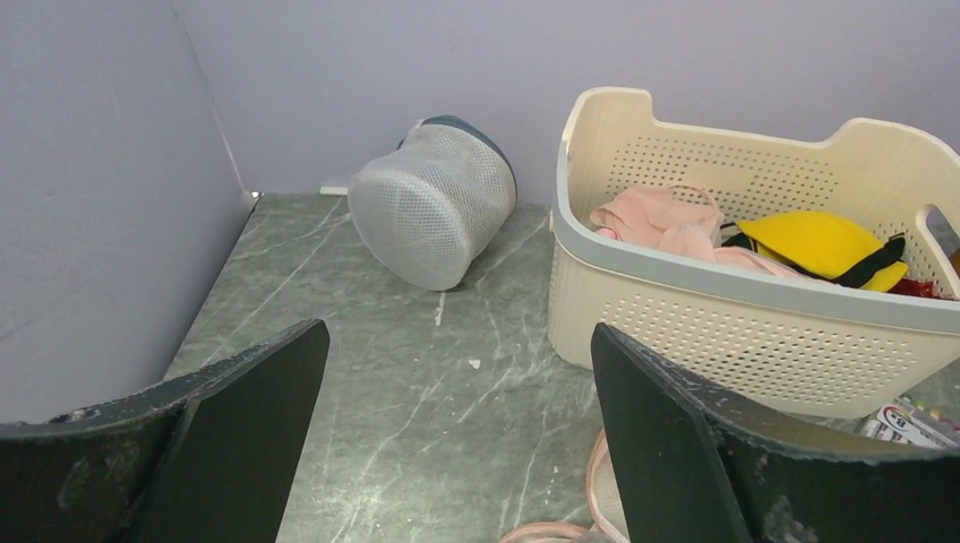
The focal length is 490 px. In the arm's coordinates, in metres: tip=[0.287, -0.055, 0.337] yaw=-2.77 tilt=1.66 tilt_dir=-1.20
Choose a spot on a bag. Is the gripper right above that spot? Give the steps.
Bag: pixel (421, 209)
Where the gripper would land: below the image
Offset right in the image ≈ -0.049 m
Offset up in the image ≈ 0.301 m
Image right, in the arm's axes = (cos(yaw), sin(yaw)) = (cos(-2.77), sin(-2.77)) = (-0.932, -0.363)
Image up, in the arm's axes = (-sin(yaw), cos(yaw)) = (0.363, -0.932)
Move = offset right × image right + offset up × image up = -0.049 × (-0.932, -0.363) + 0.301 × (0.363, -0.932) = (0.155, -0.263) m
Target = tip + move = (0.287, -0.055) + (0.155, -0.263) = (0.442, -0.318) m
Length of the move = √(0.155² + (-0.263)²) = 0.305 m
Lined up (within 0.02 m)? 0.305 ≥ 0.02, so no
